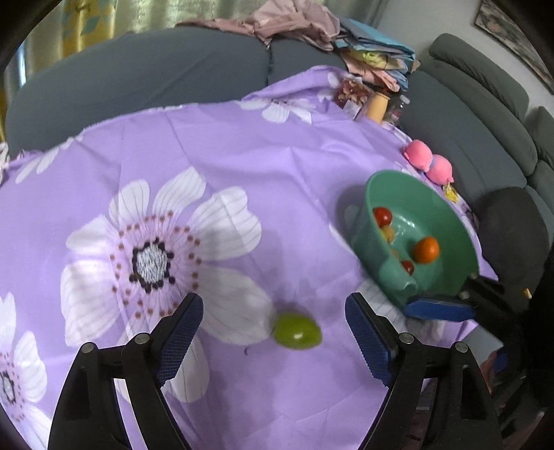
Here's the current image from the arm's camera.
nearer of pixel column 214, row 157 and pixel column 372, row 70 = pixel column 214, row 157
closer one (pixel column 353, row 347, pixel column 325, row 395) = pixel column 325, row 395
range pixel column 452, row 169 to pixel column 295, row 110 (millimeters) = 576
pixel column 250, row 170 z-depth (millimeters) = 284
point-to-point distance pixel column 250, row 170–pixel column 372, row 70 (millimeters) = 641
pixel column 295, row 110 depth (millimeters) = 425
